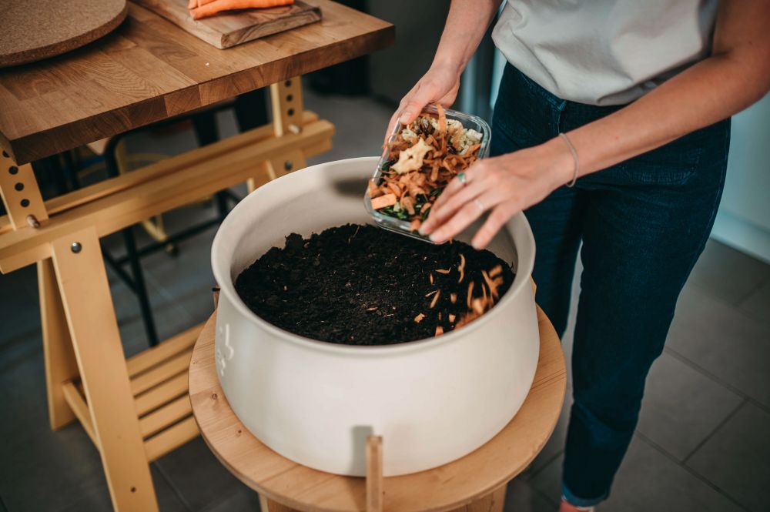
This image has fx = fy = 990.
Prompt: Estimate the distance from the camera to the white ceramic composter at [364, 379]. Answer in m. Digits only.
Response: 1.10

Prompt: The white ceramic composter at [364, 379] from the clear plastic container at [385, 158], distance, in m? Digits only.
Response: 0.31

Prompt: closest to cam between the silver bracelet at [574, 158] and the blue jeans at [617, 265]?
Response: silver bracelet

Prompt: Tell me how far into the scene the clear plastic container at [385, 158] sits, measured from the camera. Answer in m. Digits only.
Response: 1.27

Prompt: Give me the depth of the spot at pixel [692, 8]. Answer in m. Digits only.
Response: 1.23

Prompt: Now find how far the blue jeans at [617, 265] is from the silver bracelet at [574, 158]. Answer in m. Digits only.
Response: 0.33

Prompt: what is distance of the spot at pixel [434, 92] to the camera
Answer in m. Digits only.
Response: 1.35

